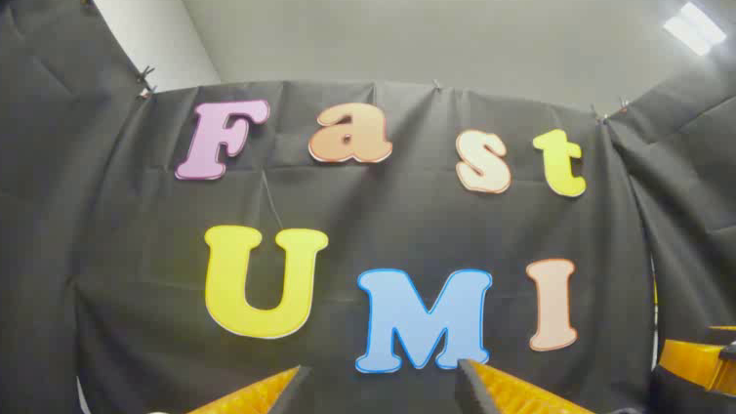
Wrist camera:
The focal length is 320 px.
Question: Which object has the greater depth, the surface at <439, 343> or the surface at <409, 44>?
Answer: the surface at <409, 44>

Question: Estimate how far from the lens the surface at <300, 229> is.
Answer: roughly 83.1 cm

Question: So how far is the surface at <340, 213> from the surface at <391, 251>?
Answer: roughly 18.4 cm

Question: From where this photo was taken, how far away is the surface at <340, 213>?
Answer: roughly 85.3 cm

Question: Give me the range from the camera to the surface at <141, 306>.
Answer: roughly 70.6 cm

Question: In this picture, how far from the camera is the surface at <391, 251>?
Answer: roughly 81.5 cm

